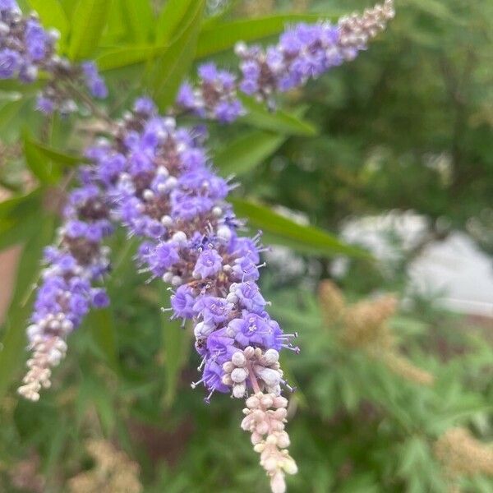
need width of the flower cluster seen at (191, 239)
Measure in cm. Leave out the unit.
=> 2.8
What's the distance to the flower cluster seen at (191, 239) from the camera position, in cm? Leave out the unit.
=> 25.3
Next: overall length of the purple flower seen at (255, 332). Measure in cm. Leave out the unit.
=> 1.3
